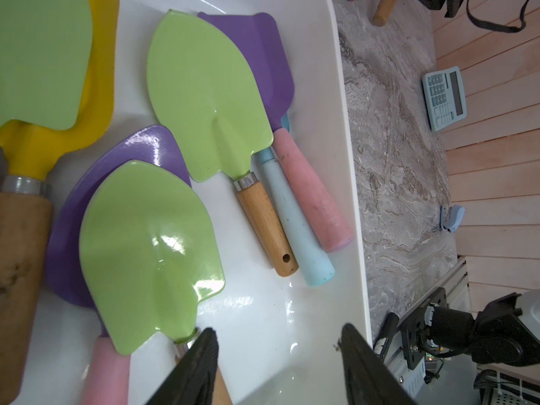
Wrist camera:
Query: how much to nudge the hand left or right for the purple blade @ column 66, row 246
Measure in cm. Positive means right.
Result: -10
Query: Could you tell me how far to the left or right the green wooden-handled shovel @ column 147, row 252 is from the fingers (cm)? Use signs: + is right.
Result: -8
Query: Still short of the green wooden-handled shovel @ column 147, row 252 after the jaws advance 2.2 centimetres straight ahead?
Result: yes
Query: How deep is the purple blade @ column 66, row 246 relative to the fingertips, in the gripper's pointing direction (cm)?
Result: 3
Query: For the purple blade @ column 66, row 246, give the up-or-down offset from the gripper's boresight in the wrist image. Measure in cm. Positive means down.
Result: -2
